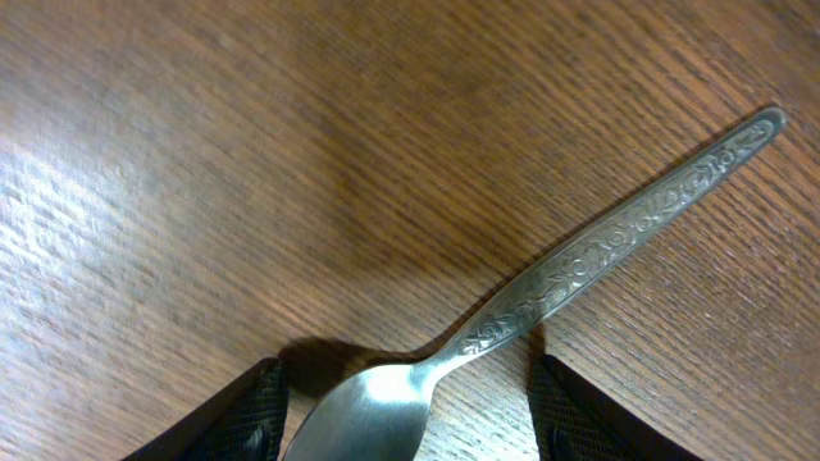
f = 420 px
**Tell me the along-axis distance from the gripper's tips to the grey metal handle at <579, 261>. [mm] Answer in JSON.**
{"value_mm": 7}

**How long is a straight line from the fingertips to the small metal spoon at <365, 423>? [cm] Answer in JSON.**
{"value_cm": 1.4}

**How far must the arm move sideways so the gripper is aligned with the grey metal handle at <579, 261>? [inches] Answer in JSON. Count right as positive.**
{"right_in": 1.5}

